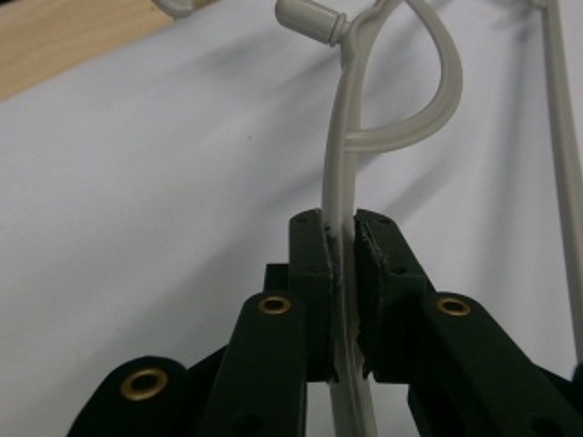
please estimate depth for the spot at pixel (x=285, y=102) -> 19.8 centimeters
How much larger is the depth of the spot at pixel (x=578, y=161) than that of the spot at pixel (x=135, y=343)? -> 5.9 centimeters
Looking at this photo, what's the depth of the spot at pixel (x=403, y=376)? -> 7.9 centimeters
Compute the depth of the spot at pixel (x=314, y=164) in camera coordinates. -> 18.1 centimeters
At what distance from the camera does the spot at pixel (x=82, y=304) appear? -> 14.3 centimeters
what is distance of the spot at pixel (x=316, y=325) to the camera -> 7.9 centimeters
